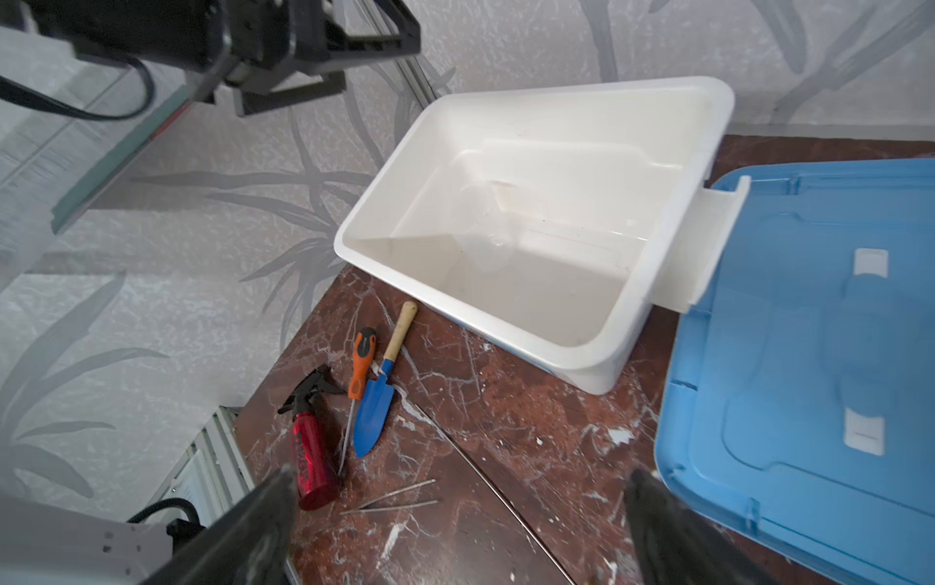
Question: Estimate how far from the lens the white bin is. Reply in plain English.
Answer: I'd estimate 18.8 inches.

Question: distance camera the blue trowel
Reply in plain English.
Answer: I'd say 18.1 inches.

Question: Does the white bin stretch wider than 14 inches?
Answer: No

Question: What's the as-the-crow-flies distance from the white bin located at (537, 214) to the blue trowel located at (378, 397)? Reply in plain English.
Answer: Close to 13.1 inches.

